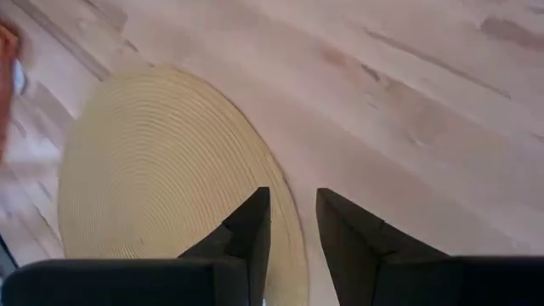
- the placemat at (161, 170) approach-axis distance ahead of gripper: 6.4 inches
- lateral correction for the placemat at (161, 170): left
